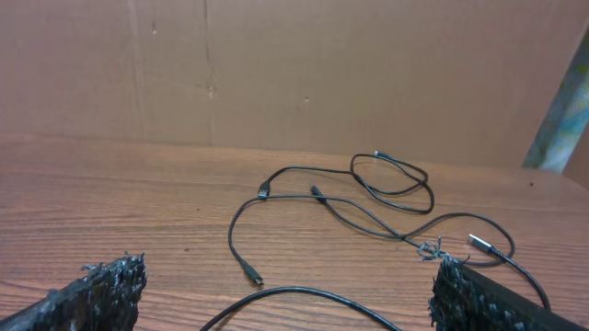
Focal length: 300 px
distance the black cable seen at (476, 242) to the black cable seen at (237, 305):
12.3in
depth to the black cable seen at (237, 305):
11.3in
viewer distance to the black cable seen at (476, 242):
15.2in
